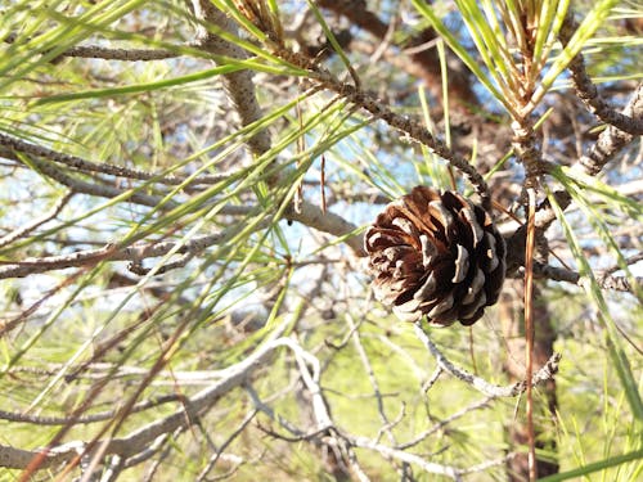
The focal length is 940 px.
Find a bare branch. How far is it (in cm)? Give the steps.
Pixel: (481, 382)
Edges: (417, 336), (551, 378)
Size in pixels = √((551 - 417)² + (378 - 336)²) = 140 px
Actual size ≈ 6.7 cm
Distance = focal length · actual size / size in pixels = 940 · 6.7 / 140 = 45.0 cm
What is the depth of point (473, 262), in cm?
45.6
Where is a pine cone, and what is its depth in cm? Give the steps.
Pixel: (436, 257)
Edges: (378, 216), (495, 301)
Size in pixels = √((495 - 378)² + (301 - 216)²) = 145 px
Actual size ≈ 7.1 cm
Distance = focal length · actual size / size in pixels = 940 · 7.1 / 145 = 46.0 cm
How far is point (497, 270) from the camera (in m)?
0.453
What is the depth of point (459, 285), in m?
0.462
